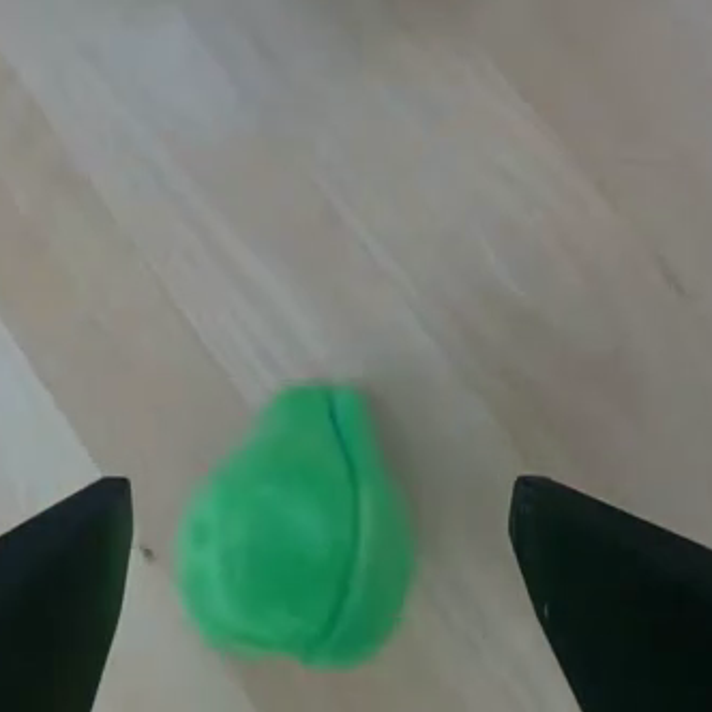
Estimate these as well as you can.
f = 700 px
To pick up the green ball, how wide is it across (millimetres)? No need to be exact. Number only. 47
